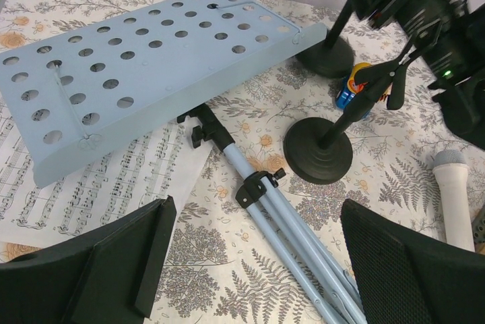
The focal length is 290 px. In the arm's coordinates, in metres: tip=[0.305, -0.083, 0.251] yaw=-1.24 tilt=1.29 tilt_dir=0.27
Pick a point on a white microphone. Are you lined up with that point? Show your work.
White microphone: at (451, 168)
Spot straight below the gripper: (215, 254)
Gap right in the image: about 0.350 m
Gap up in the image: about 0.133 m
Image right, in the arm's axes = (cos(yaw), sin(yaw)) = (cos(-1.24), sin(-1.24)) = (0.325, -0.946)
Image up, in the arm's axes = (-sin(yaw), cos(yaw)) = (0.946, 0.325)
Move = gap right * image right + gap up * image up = 0.350 * (0.325, -0.946) + 0.133 * (0.946, 0.325) = (0.240, -0.288) m
Goal = tip + move = (0.305, -0.083) + (0.240, -0.288) = (0.545, -0.371) m
Distance to move = sqrt(0.240^2 + (-0.288)^2) = 0.375 m
Lined up (within 0.02 m)? 0.375 >= 0.02, so no
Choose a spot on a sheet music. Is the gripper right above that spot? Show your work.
Sheet music: at (25, 214)
Spot straight below the gripper: (215, 254)
Gap right in the image: about -0.225 m
Gap up in the image: about 0.038 m
Image right, in the arm's axes = (cos(yaw), sin(yaw)) = (cos(-1.24), sin(-1.24)) = (0.325, -0.946)
Image up, in the arm's axes = (-sin(yaw), cos(yaw)) = (0.946, 0.325)
Move = gap right * image right + gap up * image up = -0.225 * (0.325, -0.946) + 0.038 * (0.946, 0.325) = (-0.037, 0.225) m
Goal = tip + move = (0.305, -0.083) + (-0.037, 0.225) = (0.268, 0.142) m
Distance to move = sqrt((-0.037)^2 + 0.225^2) = 0.228 m
Lined up (within 0.02 m)? 0.228 >= 0.02, so no
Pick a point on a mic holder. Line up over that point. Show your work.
Mic holder: at (326, 59)
Spot straight below the gripper: (215, 254)
Gap right in the image: about 0.158 m
Gap up in the image: about 0.314 m
Image right, in the arm's axes = (cos(yaw), sin(yaw)) = (cos(-1.24), sin(-1.24)) = (0.325, -0.946)
Image up, in the arm's axes = (-sin(yaw), cos(yaw)) = (0.946, 0.325)
Move = gap right * image right + gap up * image up = 0.158 * (0.325, -0.946) + 0.314 * (0.946, 0.325) = (0.348, -0.047) m
Goal = tip + move = (0.305, -0.083) + (0.348, -0.047) = (0.653, -0.130) m
Distance to move = sqrt(0.348^2 + (-0.047)^2) = 0.351 m
Already lined up (within 0.02 m)? 0.351 >= 0.02, so no
